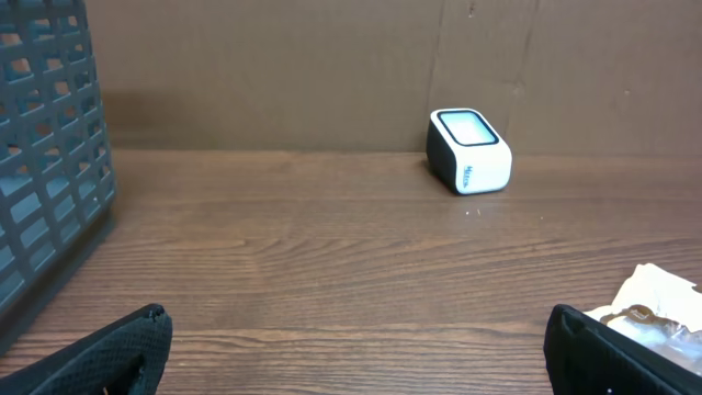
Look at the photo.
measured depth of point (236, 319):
299 mm
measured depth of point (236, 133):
613 mm
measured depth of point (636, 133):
634 mm
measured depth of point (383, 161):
585 mm
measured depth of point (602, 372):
70 mm
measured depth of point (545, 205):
480 mm
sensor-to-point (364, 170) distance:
553 mm
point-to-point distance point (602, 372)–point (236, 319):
280 mm
